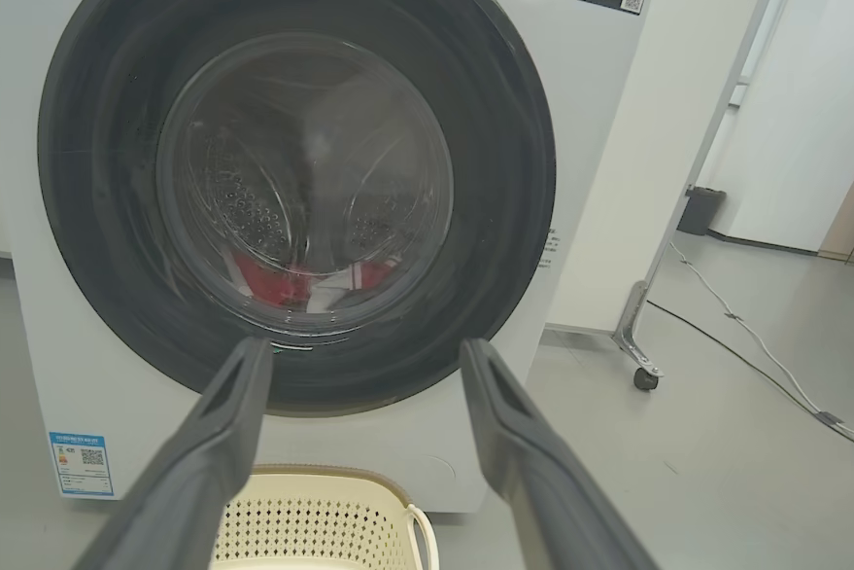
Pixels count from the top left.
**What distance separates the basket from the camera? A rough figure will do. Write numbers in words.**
Sixty centimetres.

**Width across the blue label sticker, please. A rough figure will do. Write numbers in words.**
Seven centimetres.

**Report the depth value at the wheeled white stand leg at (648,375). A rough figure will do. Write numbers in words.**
One hundred sixteen centimetres.

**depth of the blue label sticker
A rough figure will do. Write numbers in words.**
Fifty-eight centimetres.

